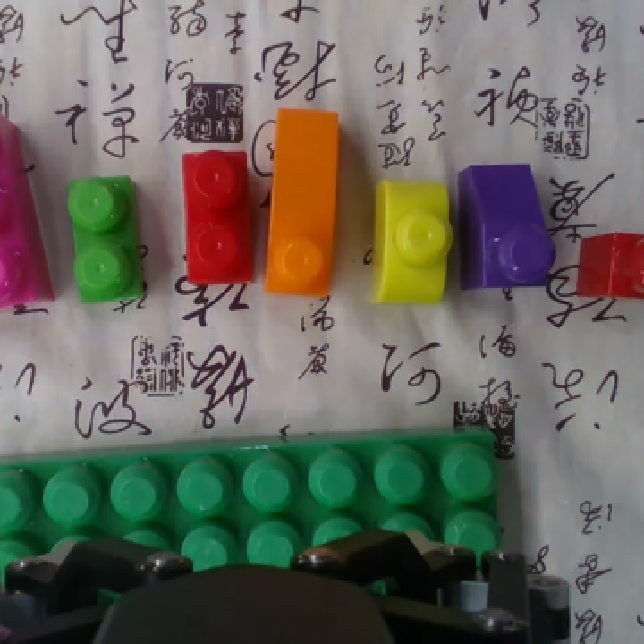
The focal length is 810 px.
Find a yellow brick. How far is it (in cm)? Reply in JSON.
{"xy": [412, 217], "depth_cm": 37.1}
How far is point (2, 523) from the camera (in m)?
0.386
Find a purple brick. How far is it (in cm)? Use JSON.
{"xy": [507, 253], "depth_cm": 37.1}
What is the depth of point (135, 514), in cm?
38.6
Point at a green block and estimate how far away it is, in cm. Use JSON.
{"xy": [101, 197], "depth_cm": 38.5}
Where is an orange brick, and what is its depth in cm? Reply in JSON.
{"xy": [305, 194], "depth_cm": 38.8}
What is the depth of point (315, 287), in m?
0.378
